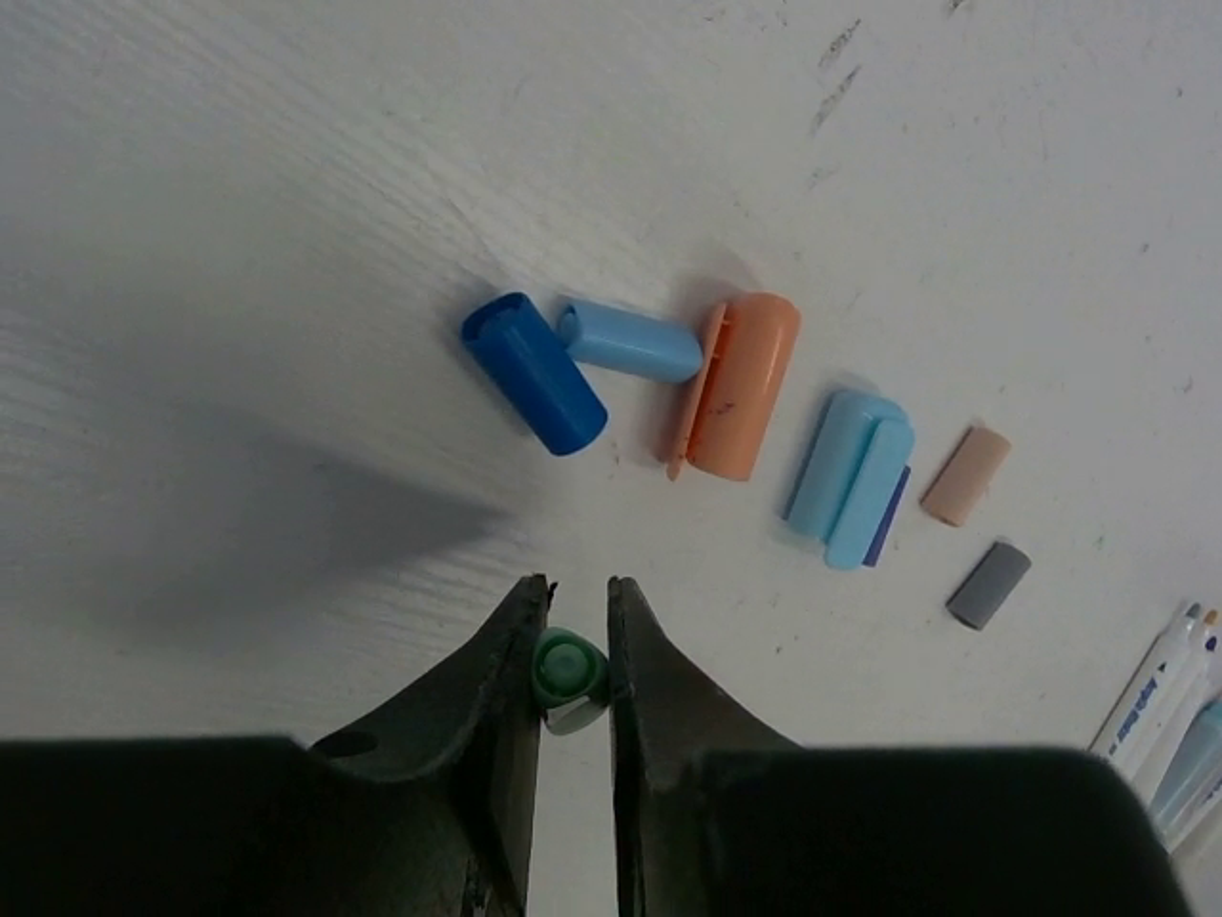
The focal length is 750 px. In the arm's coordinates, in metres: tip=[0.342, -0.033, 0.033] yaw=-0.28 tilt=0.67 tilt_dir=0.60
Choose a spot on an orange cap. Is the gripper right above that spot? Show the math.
Orange cap: at (753, 329)
Spot straight below the gripper: (538, 541)
Error right in the image ≈ 0.042 m
Error up in the image ≈ 0.046 m
Image right, in the arm's axes = (cos(yaw), sin(yaw)) = (cos(-0.28), sin(-0.28)) = (0.961, -0.276)
Image up, in the arm's axes = (-sin(yaw), cos(yaw)) = (0.276, 0.961)
Move = error right * image right + error up * image up = 0.042 * (0.961, -0.276) + 0.046 * (0.276, 0.961) = (0.053, 0.033) m
New position = tip + move = (0.342, -0.033) + (0.053, 0.033) = (0.395, 0.000) m
Length of the move = sqrt(0.053^2 + 0.033^2) = 0.062 m
Lined up (within 0.02 m)? 0.062 >= 0.02, so no
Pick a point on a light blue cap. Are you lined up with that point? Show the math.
Light blue cap: at (613, 339)
Spot straight below the gripper: (538, 541)
Error right in the image ≈ 0.013 m
Error up in the image ≈ 0.046 m
Image right, in the arm's axes = (cos(yaw), sin(yaw)) = (cos(-0.28), sin(-0.28)) = (0.961, -0.276)
Image up, in the arm's axes = (-sin(yaw), cos(yaw)) = (0.276, 0.961)
Move = error right * image right + error up * image up = 0.013 * (0.961, -0.276) + 0.046 * (0.276, 0.961) = (0.025, 0.041) m
New position = tip + move = (0.342, -0.033) + (0.025, 0.041) = (0.367, 0.008) m
Length of the move = sqrt(0.025^2 + 0.041^2) = 0.048 m
Lined up (within 0.02 m)? 0.048 >= 0.02, so no
